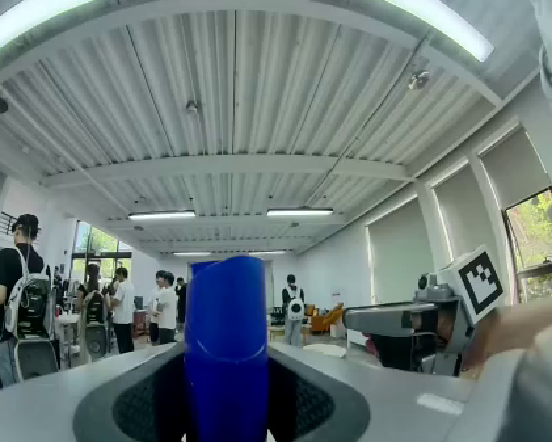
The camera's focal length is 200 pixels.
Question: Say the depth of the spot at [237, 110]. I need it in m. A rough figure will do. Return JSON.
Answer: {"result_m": 1.79}

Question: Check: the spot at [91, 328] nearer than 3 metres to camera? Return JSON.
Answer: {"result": true}

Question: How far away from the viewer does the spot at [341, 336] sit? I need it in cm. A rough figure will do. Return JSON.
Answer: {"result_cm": 459}

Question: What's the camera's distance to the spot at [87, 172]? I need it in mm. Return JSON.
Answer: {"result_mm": 1858}

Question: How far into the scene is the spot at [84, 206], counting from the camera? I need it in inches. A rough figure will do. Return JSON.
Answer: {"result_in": 101}

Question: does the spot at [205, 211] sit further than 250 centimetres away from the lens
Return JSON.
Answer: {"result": true}

